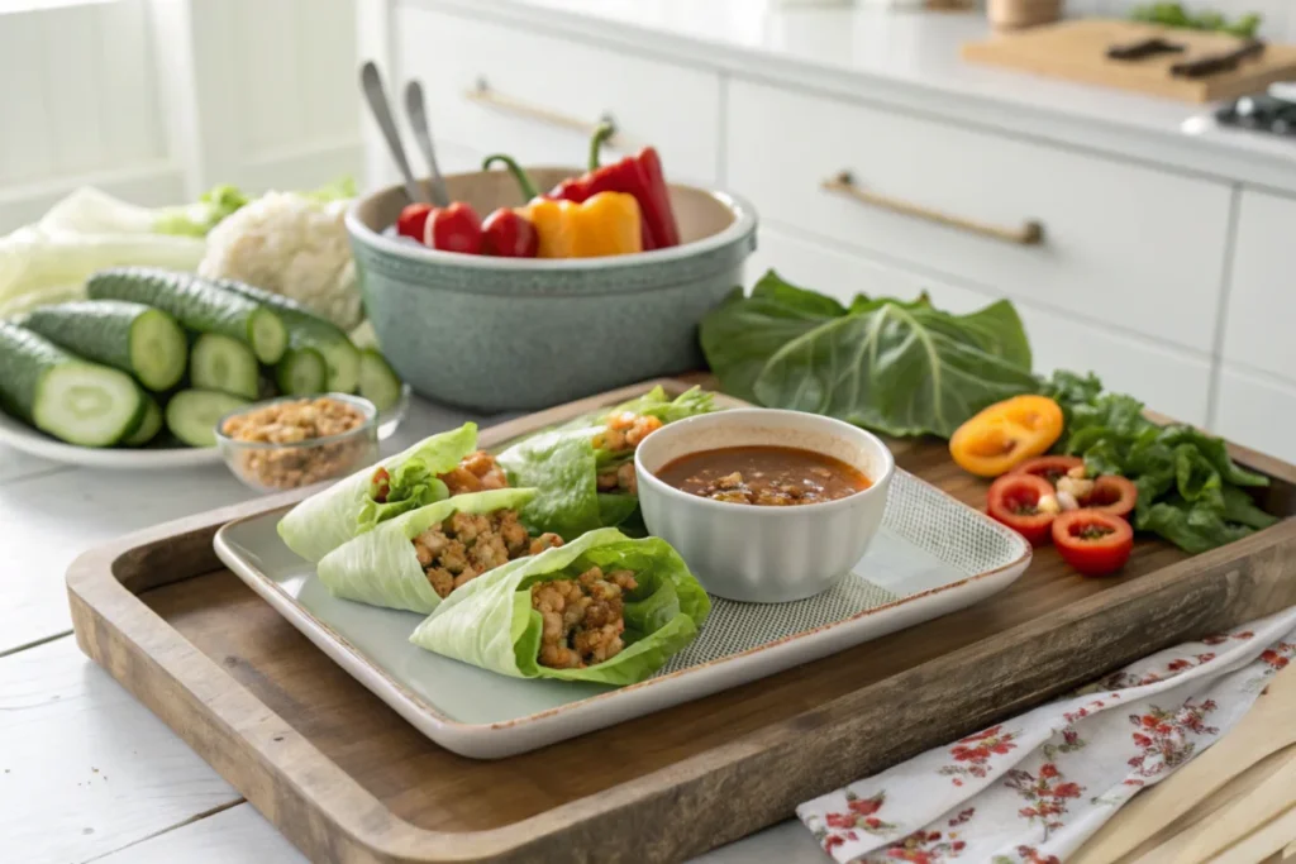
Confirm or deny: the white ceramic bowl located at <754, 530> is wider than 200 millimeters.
No.
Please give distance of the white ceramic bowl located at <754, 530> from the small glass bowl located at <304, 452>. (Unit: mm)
276
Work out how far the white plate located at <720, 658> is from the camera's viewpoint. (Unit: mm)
1062
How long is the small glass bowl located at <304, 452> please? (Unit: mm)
79
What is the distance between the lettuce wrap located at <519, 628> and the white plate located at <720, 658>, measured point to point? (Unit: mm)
92
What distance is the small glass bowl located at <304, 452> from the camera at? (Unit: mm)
1254
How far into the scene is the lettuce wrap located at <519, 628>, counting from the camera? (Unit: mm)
1035
